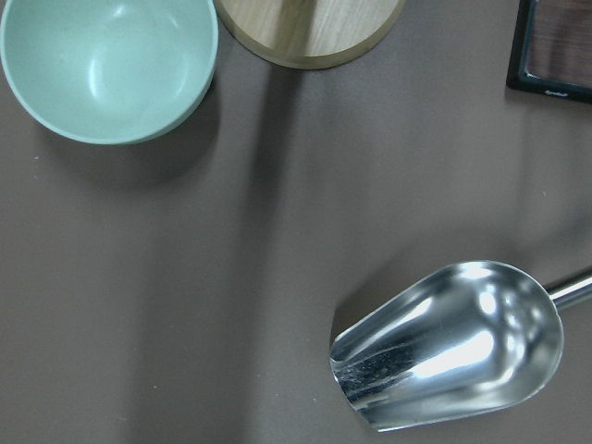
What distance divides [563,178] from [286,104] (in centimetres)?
21.1

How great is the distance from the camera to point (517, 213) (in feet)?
1.022

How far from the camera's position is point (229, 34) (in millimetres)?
318

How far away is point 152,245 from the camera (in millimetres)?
311

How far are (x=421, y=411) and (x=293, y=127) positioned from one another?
8.51 inches

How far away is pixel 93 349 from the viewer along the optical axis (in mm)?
308

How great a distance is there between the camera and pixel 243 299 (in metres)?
0.309

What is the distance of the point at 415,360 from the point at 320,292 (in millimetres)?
79

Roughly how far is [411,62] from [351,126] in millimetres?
65

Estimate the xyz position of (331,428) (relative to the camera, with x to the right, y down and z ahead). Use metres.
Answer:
(0.025, 0.149, 0.305)

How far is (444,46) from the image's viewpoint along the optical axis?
1.041 ft

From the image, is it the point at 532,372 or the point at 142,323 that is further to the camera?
the point at 142,323

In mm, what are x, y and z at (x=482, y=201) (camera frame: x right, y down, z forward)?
(135, -14, 312)

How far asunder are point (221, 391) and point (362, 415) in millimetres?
100

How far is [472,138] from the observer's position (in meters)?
0.314

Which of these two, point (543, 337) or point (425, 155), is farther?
point (425, 155)

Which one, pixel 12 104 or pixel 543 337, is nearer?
pixel 543 337

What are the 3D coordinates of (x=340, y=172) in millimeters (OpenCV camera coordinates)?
(32, -35, 313)

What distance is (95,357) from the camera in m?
0.308

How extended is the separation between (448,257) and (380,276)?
51 mm

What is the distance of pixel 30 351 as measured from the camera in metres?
0.308
